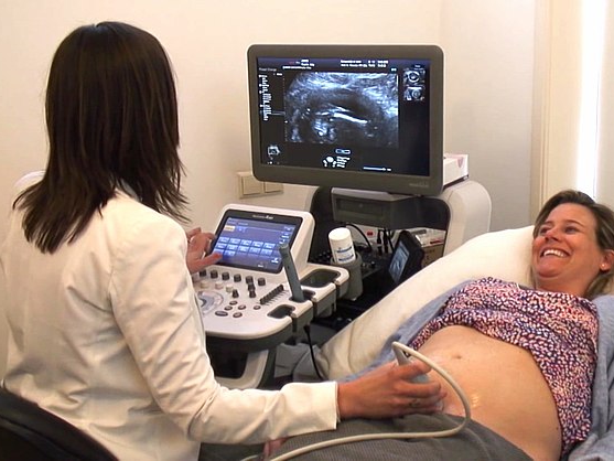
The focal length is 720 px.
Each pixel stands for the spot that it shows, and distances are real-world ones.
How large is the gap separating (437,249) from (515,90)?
646mm

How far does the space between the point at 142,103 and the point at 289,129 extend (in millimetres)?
961

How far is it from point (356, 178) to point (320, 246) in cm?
25

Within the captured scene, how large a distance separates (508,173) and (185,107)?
1142mm

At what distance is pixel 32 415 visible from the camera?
89 cm

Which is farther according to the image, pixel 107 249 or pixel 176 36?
pixel 176 36

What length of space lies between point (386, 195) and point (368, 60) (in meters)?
0.36

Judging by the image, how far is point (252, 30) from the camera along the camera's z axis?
2271 millimetres

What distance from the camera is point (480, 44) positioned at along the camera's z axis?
2526 mm

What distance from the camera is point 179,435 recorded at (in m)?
1.19

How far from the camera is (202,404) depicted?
1066mm

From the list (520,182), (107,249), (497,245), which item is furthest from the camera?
(520,182)

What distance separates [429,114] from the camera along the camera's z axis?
5.97ft

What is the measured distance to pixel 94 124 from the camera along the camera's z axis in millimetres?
1074

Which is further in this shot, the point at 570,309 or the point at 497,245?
the point at 497,245

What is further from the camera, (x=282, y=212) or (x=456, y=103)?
(x=456, y=103)

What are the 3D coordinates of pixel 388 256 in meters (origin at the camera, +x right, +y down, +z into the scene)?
(0.24, 0.08, 2.15)

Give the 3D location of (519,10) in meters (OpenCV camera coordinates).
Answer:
(0.70, -0.72, 2.38)

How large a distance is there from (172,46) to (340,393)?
1.34m

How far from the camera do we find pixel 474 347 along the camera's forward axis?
61.0 inches

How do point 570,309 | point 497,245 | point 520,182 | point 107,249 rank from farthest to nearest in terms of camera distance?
1. point 520,182
2. point 497,245
3. point 570,309
4. point 107,249

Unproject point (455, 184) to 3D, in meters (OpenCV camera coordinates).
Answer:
(0.41, -0.13, 2.01)

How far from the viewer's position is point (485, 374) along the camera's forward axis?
147 cm
